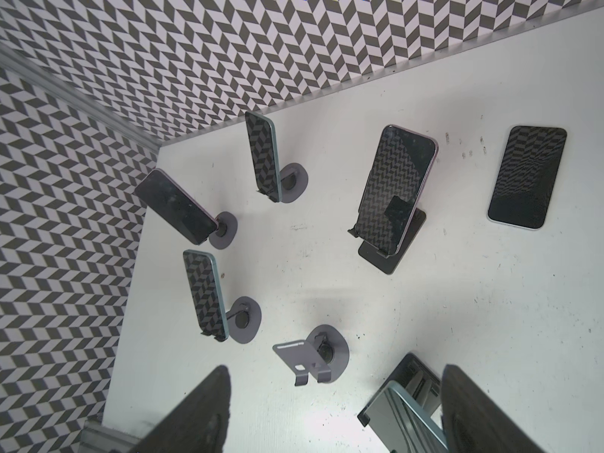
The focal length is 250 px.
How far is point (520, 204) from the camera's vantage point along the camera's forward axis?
0.35 m

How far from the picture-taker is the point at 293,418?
0.42 meters

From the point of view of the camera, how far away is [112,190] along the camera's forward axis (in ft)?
2.45

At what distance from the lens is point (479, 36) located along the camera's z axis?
17.19 inches

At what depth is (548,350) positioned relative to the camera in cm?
29.6

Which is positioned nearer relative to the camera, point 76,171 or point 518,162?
point 518,162

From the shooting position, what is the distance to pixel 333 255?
0.46 meters

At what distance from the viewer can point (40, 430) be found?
588mm

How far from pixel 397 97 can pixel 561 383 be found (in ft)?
1.58

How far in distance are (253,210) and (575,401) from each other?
0.58 m

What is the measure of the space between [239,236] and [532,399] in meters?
0.54

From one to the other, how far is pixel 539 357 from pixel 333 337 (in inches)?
11.01

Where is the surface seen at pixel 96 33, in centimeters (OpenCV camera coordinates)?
(-38.5, -33.8, 51.7)

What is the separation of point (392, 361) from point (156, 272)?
0.60m

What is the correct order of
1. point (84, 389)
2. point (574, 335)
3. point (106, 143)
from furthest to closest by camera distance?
point (106, 143)
point (84, 389)
point (574, 335)

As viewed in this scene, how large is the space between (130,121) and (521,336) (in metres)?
0.97

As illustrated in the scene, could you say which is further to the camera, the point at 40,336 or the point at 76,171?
the point at 76,171

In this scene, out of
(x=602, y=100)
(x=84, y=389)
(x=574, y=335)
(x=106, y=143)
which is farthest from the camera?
(x=106, y=143)

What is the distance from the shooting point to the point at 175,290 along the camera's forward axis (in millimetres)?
627

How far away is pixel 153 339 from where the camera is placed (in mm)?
619

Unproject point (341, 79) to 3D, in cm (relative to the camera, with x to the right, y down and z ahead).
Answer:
(8.8, -29.3, 54.7)

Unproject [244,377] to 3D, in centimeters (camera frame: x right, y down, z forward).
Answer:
(-10.8, 27.1, 48.4)

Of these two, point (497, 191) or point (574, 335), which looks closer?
point (574, 335)
